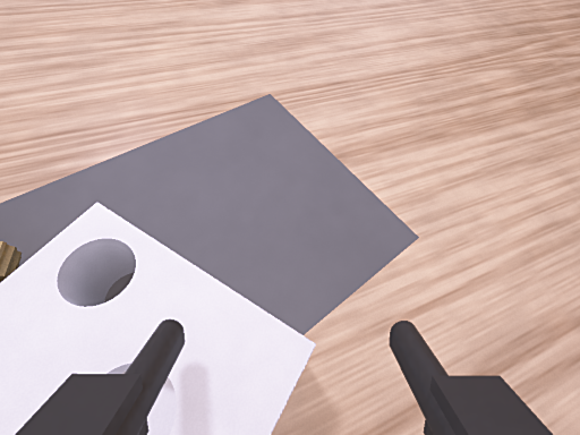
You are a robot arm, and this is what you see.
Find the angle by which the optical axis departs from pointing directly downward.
31 degrees
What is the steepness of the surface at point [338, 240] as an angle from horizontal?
0 degrees
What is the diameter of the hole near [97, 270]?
38 millimetres
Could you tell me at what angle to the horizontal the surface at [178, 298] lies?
0 degrees
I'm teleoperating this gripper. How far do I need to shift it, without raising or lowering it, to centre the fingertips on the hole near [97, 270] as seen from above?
104 millimetres
